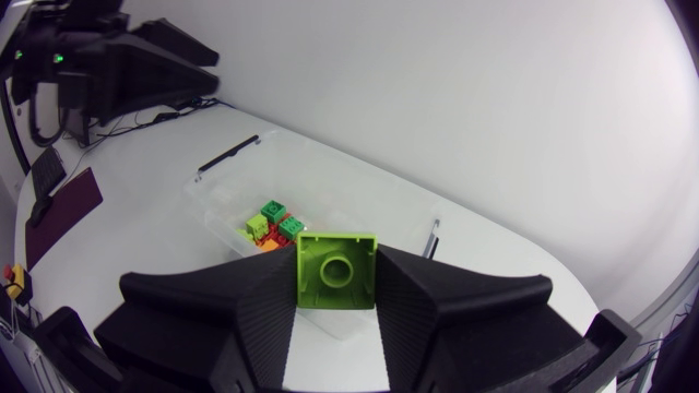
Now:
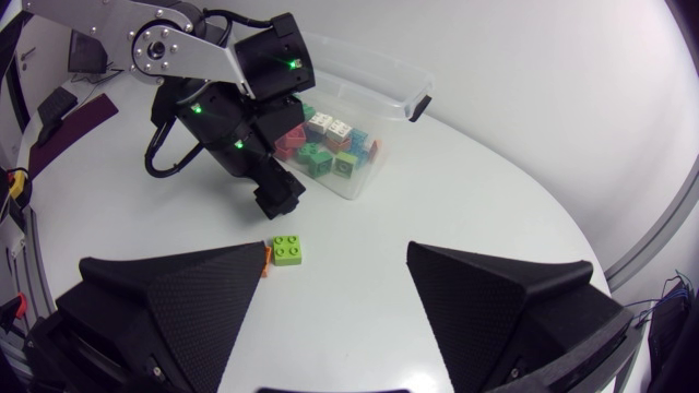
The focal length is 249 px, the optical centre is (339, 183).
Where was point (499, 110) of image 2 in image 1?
[516, 185]
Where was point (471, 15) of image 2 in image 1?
[488, 75]
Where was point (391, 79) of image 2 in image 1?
[391, 203]
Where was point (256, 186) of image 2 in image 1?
hidden
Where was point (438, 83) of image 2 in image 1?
[448, 158]
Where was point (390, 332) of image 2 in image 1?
out of view
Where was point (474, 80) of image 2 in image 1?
[489, 153]
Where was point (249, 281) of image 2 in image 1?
on the gripper
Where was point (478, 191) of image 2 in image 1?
hidden
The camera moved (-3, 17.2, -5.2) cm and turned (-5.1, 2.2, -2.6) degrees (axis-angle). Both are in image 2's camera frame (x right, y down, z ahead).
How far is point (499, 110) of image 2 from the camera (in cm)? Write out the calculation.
Same point in image 1: (516, 185)
Lens distortion: too large to triangulate
Depth ≈ 53.3 cm
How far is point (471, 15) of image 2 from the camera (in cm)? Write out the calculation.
Same point in image 1: (488, 75)
Lens distortion: too large to triangulate
Depth ≈ 43.6 cm
